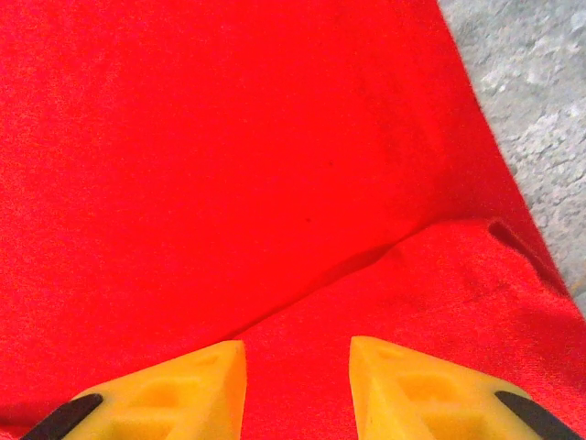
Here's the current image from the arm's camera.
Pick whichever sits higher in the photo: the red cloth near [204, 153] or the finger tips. The red cloth near [204, 153].
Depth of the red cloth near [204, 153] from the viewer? ~16.3 cm.
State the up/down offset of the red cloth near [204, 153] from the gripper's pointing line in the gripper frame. 3.0 cm up.
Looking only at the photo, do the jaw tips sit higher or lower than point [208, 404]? Higher.
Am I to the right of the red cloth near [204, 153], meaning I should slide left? Yes.
